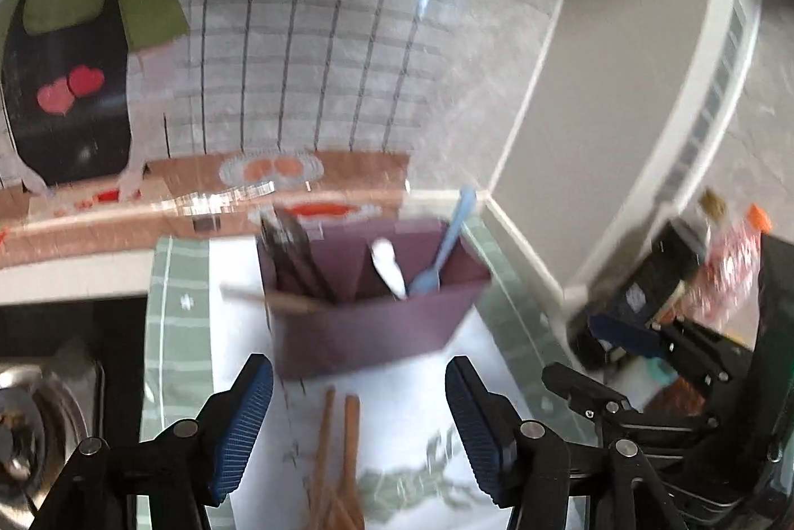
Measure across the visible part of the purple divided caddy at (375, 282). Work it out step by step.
True size: about 13.0 cm
Endpoints: (365, 222), (389, 362)
Size in the image = sqrt((389 - 365)^2 + (362 - 222)^2) = 142 px
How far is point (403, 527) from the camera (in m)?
0.221
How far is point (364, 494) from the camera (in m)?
0.239
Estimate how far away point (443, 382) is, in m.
0.326
